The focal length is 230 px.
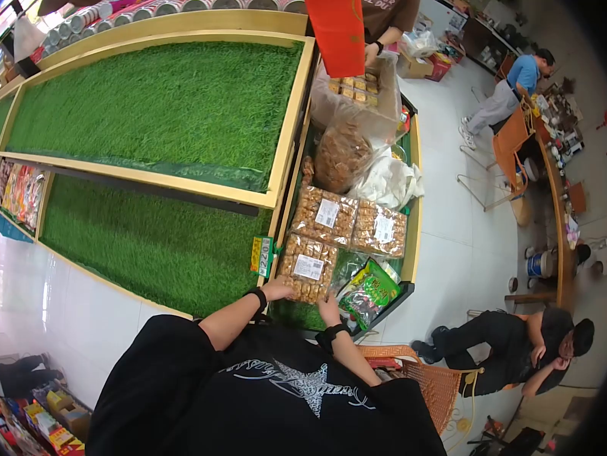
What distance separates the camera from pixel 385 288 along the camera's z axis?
2.490ft

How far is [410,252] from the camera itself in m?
0.84

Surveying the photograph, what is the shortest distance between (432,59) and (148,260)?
2906 mm

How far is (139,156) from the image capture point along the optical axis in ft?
1.13

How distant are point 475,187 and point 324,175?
185.9 cm

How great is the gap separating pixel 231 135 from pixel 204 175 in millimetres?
80

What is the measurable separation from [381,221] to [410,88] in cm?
214.2

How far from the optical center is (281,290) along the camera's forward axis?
0.54 metres

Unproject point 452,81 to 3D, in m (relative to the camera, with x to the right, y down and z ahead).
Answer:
(1.801, -1.675, 1.927)

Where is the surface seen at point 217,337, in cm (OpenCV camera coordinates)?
(-13.2, 17.5, 32.3)

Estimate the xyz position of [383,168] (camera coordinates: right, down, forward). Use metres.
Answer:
(0.293, -0.212, 0.799)

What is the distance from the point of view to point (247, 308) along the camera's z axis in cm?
42.7

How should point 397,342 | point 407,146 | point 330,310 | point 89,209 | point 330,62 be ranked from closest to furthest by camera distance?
point 330,62 → point 330,310 → point 89,209 → point 407,146 → point 397,342

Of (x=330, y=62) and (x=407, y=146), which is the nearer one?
(x=330, y=62)

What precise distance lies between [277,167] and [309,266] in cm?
43.0

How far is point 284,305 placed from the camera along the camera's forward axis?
0.79 metres

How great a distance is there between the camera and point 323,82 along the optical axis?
708 mm

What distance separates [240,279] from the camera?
28.03 inches

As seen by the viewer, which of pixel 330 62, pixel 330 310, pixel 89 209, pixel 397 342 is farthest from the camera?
pixel 397 342

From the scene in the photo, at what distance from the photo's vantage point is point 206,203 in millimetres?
379

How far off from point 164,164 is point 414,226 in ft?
2.80

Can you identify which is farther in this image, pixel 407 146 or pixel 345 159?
pixel 407 146

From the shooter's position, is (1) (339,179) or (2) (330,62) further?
(1) (339,179)
